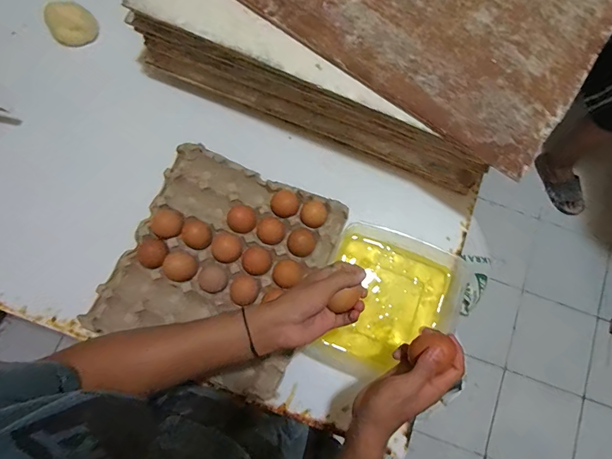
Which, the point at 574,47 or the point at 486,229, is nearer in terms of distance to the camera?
the point at 574,47

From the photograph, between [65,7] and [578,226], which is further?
[578,226]

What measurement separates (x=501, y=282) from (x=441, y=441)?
60.4cm

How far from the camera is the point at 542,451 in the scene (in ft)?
3.909

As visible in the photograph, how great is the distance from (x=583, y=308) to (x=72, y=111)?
65.32 inches

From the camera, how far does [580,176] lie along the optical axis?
137.2 cm

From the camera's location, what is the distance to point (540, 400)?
1230mm

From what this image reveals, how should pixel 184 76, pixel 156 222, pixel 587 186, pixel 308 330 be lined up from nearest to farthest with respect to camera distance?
1. pixel 308 330
2. pixel 156 222
3. pixel 184 76
4. pixel 587 186

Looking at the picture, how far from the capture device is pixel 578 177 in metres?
1.371

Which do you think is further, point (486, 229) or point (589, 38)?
point (486, 229)

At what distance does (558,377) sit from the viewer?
1.237 metres

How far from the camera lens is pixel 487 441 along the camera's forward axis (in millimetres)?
1225

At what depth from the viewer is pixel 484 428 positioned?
4.086 feet

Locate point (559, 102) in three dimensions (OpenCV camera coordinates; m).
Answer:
(0.349, -0.175, 0.486)

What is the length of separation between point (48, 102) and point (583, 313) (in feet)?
5.557

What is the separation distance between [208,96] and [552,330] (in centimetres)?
135.1

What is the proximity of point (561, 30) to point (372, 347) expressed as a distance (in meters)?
0.548

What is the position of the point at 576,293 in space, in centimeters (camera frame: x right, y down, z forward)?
(99.9, 23.5, 129.7)

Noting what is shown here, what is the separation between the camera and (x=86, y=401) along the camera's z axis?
0.309 m

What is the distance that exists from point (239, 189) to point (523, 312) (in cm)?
118.2

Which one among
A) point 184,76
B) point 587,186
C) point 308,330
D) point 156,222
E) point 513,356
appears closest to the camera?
point 308,330

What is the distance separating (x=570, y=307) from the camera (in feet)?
4.212

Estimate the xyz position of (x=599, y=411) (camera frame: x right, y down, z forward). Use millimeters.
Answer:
(1089, 677, 1291)
